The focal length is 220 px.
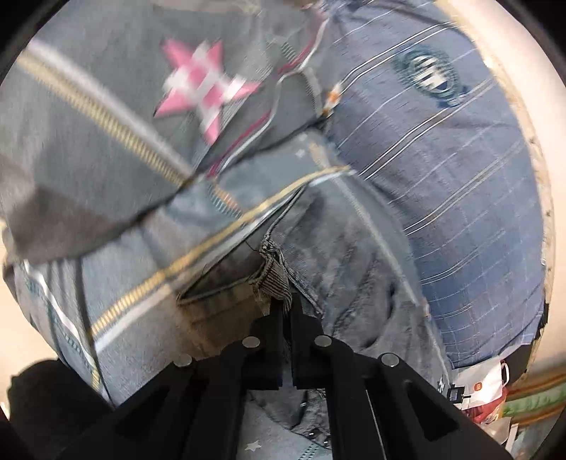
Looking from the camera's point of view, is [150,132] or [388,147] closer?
[150,132]

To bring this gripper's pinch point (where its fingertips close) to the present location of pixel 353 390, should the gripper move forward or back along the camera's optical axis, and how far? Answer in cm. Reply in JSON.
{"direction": "back", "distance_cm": 7.6}

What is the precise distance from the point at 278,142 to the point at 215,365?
0.942ft

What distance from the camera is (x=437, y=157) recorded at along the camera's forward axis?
31.2cm

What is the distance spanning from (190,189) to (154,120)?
7.7 centimetres

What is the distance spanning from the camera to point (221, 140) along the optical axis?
0.579 feet

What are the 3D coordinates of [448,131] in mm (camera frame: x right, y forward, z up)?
(314, 280, 210)

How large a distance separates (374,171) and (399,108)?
5.42 inches

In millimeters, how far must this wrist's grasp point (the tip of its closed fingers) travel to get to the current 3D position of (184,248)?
89

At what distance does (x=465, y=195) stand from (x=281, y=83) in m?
0.40

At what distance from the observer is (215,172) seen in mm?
200

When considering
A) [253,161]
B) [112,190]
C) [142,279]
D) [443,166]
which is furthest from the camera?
[443,166]

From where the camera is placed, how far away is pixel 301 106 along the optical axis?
253mm

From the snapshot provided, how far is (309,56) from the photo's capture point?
20.6 cm

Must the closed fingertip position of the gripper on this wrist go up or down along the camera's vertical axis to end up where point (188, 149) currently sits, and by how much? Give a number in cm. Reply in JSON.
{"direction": "up", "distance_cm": 10.9}

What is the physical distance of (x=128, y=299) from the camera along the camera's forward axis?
12.7 cm

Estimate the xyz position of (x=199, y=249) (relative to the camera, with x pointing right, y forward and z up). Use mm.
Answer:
(-67, 169, -6)

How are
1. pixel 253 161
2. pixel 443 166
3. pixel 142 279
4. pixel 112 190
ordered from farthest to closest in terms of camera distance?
pixel 443 166 → pixel 253 161 → pixel 142 279 → pixel 112 190

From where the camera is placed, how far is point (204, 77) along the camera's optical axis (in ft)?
0.43

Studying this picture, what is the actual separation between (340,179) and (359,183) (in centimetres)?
6.2

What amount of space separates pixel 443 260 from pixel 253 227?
0.44 m

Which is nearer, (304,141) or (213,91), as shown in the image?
(213,91)

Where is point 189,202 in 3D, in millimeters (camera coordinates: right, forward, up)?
(-81, 176, 35)

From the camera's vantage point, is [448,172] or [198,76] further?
[448,172]

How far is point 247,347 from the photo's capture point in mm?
76

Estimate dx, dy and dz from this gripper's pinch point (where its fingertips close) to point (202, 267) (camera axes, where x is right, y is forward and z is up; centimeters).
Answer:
(-6.4, 3.6, 1.5)

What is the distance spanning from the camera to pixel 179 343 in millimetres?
138
